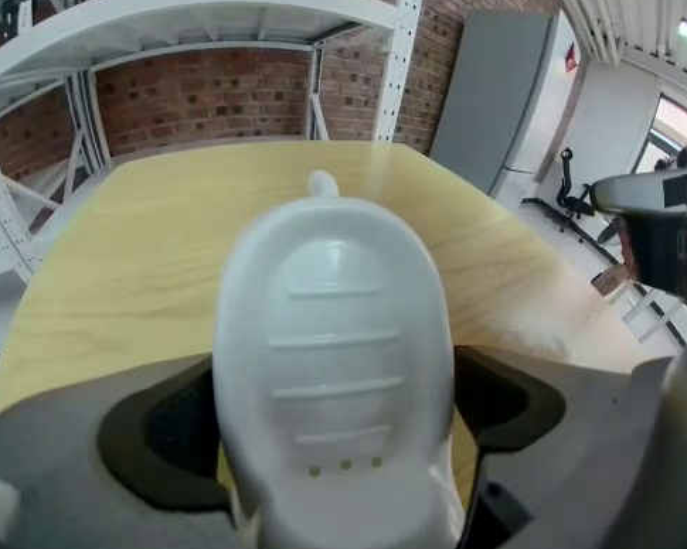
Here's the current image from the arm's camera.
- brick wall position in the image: (210, 95)
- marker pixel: Not in this picture.
